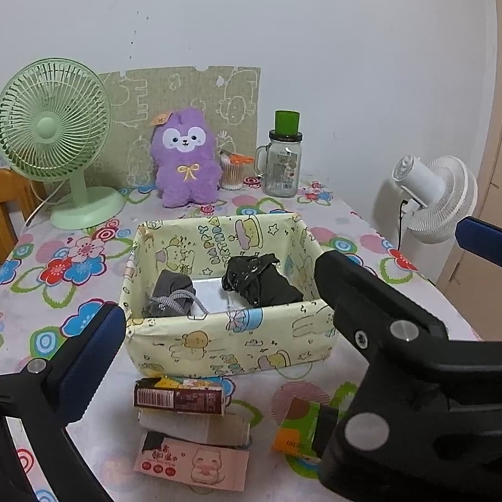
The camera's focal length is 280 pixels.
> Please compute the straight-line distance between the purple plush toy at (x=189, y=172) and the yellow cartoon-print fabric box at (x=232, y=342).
They're about 400 millimeters apart.
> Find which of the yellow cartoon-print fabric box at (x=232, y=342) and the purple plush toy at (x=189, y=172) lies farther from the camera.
It's the purple plush toy.
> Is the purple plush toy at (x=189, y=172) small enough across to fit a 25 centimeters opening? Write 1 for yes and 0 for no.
1
